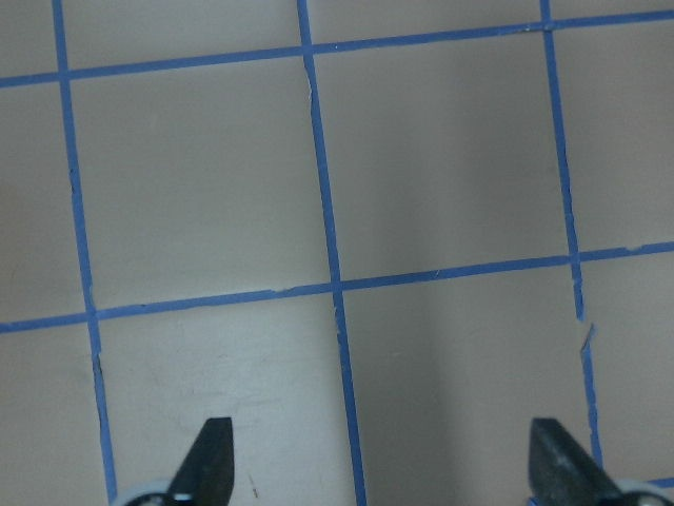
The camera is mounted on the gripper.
<question>Camera-to-spot at (289,180) range? Report lengths in cm.</question>
<answer>48.4 cm</answer>
<question>At what distance from the camera does the spot at (196,393) appear? Report lengths in cm.</question>
<answer>47.9 cm</answer>
<question>From the camera's point of view, is the spot at (539,434) or the spot at (318,460) farther away?</question>
<answer>The spot at (318,460)</answer>
